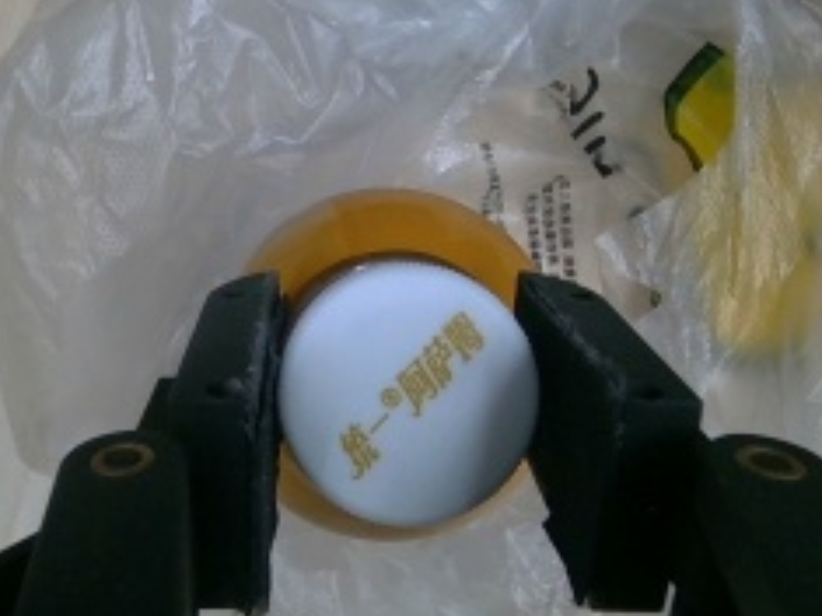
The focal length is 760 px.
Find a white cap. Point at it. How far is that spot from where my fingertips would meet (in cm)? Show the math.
Where the fingertips would meet: at (397, 337), depth: about 11.4 cm
White cap: at (407, 365), depth: about 6.9 cm
Forward = object depth - fingertip depth = 6.9 - 11.4 = -4.5 cm
Right of the fingertips: about -0.3 cm
Down from the fingertips: about 0.0 cm
Total distance = sqrt(forward^2 + right^2 + down^2) = sqrt((-4.5)^2 + (-0.3)^2 + 0.0^2) = 4.5 cm
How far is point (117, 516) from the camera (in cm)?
6.2
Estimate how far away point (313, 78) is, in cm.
15.9
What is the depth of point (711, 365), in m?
0.21
